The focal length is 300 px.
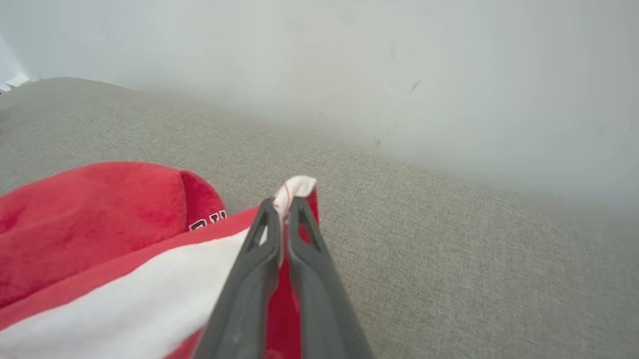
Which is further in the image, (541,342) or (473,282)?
(473,282)

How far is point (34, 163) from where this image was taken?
291 mm

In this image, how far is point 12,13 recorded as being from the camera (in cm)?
65.9

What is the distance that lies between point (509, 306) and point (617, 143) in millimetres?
266

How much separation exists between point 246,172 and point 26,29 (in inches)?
33.34

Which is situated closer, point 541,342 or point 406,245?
point 541,342

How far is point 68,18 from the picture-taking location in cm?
57.9

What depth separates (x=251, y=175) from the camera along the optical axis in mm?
258

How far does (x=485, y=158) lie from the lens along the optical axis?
381 mm

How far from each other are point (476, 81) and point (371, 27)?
5.01 inches

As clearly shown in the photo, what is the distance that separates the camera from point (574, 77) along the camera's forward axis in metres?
0.30

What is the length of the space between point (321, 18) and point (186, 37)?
0.24 meters

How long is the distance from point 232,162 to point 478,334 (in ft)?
0.73

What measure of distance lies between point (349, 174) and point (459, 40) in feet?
0.63

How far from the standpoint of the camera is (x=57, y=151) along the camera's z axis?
1.025 ft

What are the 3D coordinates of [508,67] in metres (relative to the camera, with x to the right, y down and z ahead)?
(0.186, -0.111, 0.316)

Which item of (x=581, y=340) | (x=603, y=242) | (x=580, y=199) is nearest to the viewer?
(x=581, y=340)

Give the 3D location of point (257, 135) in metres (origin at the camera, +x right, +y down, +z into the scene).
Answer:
(-0.065, -0.046, 0.312)

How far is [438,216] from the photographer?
21.4cm

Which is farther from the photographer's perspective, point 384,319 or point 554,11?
point 554,11

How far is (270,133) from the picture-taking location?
12.41 inches

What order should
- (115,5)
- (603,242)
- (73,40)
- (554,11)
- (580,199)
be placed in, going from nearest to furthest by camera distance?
1. (603,242)
2. (554,11)
3. (580,199)
4. (115,5)
5. (73,40)

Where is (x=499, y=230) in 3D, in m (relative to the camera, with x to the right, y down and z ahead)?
(0.117, 0.033, 0.203)
